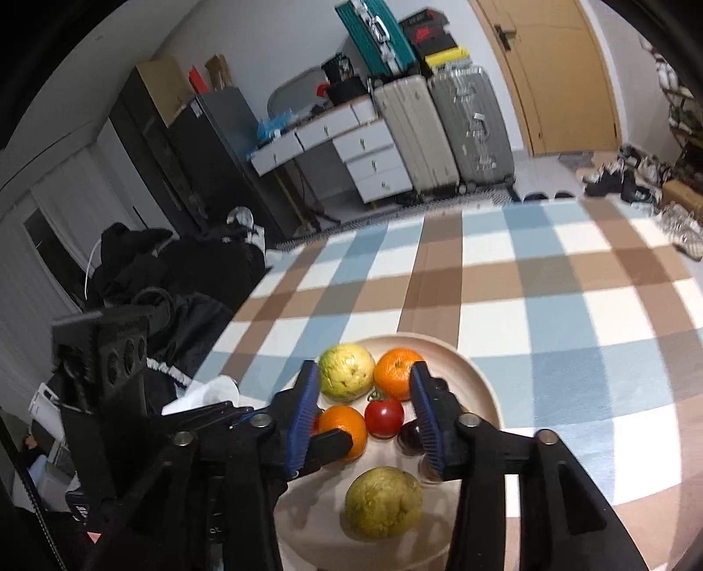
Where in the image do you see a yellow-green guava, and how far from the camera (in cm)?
[346, 371], 21.5 cm

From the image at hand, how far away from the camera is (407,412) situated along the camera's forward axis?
8.22 inches

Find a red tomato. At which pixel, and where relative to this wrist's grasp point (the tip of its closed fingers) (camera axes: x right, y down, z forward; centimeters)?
(384,417), offset (1.4, 4.7, 5.6)

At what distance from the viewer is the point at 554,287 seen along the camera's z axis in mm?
232

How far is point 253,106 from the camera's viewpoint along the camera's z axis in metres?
1.751

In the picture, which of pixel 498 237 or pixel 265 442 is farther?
pixel 498 237

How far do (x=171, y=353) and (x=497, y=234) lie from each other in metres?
0.753

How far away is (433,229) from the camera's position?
413mm

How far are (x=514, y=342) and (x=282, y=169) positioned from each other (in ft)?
7.474

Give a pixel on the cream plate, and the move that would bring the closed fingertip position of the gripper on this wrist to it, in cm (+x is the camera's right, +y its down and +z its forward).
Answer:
(483, 382), offset (8.5, 2.0, 4.5)

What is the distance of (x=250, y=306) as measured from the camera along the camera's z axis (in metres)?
0.490

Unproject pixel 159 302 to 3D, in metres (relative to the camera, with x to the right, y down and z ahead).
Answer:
(-0.567, -0.002, 0.588)

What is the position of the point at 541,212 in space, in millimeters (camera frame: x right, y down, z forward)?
(268, -138, 328)

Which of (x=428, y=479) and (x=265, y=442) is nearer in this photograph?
(x=265, y=442)

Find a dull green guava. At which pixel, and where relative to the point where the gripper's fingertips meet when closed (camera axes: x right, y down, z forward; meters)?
(383, 502), offset (0.010, 0.077, -0.007)

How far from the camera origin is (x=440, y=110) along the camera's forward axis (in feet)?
4.097

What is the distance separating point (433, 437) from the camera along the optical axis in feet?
0.261

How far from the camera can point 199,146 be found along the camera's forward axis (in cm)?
161.1

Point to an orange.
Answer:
[343,428]

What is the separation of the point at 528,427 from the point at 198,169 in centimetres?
255.4

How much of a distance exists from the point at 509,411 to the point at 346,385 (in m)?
0.134

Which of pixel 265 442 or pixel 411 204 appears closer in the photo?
pixel 265 442
